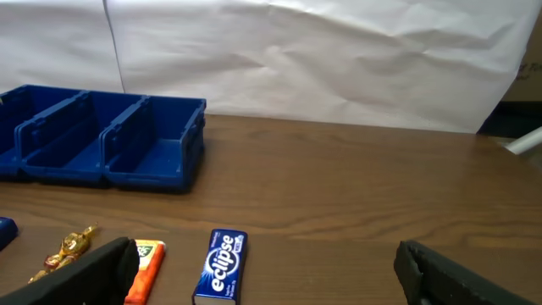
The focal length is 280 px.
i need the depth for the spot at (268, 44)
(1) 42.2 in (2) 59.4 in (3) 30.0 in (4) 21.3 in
(4)
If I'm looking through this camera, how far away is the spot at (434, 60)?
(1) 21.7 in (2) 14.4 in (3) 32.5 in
(1)
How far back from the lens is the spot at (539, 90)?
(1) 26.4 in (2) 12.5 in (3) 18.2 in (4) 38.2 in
(1)
